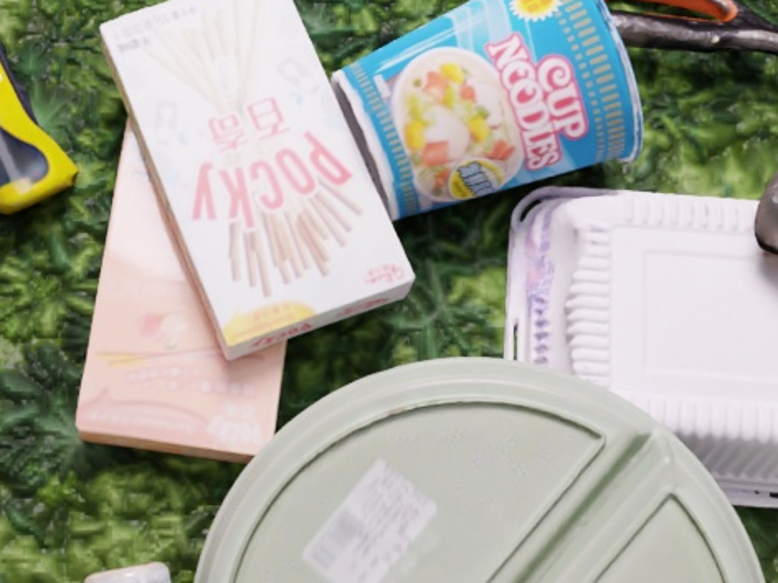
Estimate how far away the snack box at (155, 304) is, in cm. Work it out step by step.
Edges: (131, 130), (81, 438)
True span ≈ 13.6 cm
Span in pixels = √((131 - 81)² + (438 - 130)²) = 312 px
Focal length ≈ 1520 px
Depth = focal length × true span / span in pixels = 1520 × 13.6 / 312 = 66.3 cm
